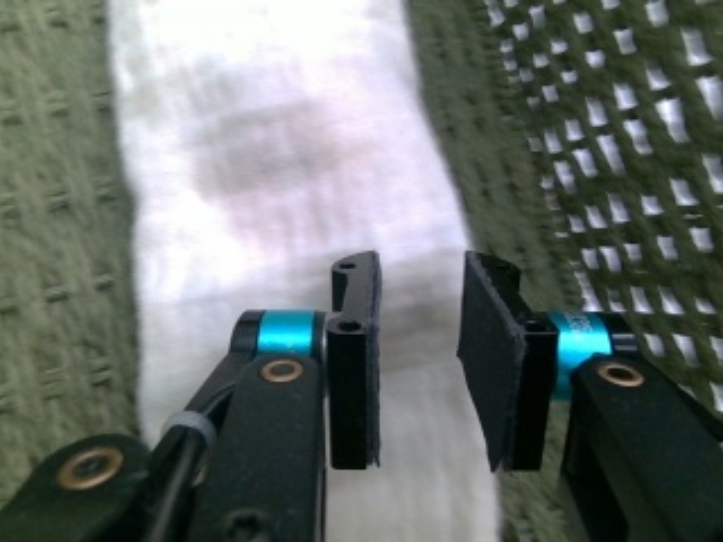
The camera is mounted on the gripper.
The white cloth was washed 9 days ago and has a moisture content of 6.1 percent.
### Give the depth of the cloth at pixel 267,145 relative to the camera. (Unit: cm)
The scene depth at the cloth at pixel 267,145 is 13.7 cm.

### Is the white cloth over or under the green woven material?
Over

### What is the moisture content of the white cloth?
The white cloth has a moisture content of 6.1 percent.

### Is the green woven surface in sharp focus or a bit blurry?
The green woven surface looks a bit blurry.

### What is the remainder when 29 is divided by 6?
The remainder is 5.

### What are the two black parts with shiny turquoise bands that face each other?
They are the two jaws of a gripper.

